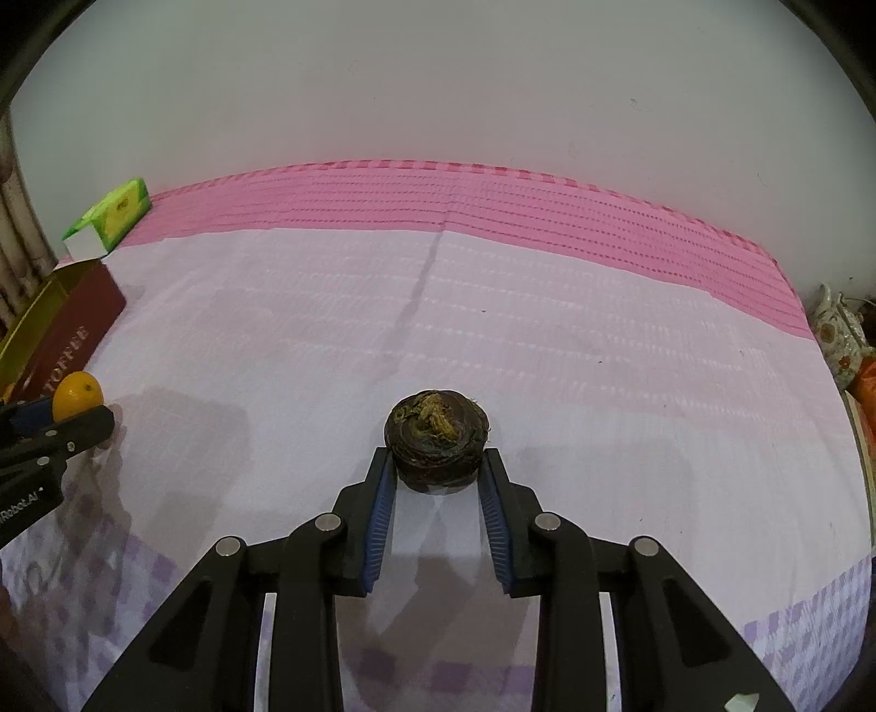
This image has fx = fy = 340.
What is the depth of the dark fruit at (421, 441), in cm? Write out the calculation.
True size ≈ 3.5 cm
Endpoints: (385, 441), (486, 441)
Size in the image = 486 - 385 = 101 px
Distance = focal length · true size / size in the image = 340 · 3.5 / 101 = 11.8 cm
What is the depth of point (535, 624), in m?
0.094
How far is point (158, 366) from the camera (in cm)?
15.9
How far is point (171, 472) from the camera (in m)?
0.121
